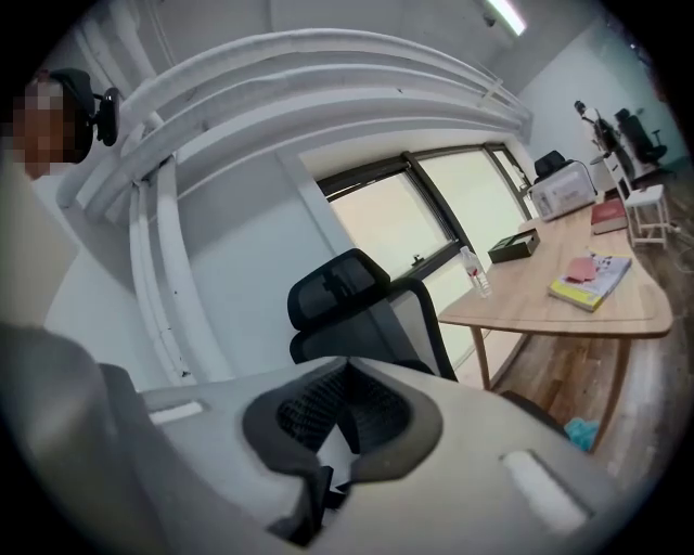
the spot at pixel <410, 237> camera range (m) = 1.16
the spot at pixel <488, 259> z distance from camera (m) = 1.27
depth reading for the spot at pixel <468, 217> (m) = 1.29
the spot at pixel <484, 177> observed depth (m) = 1.48
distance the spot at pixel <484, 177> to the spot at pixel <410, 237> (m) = 1.57
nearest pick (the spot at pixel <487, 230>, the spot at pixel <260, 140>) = spot at pixel <260, 140>
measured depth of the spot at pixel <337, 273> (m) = 0.57
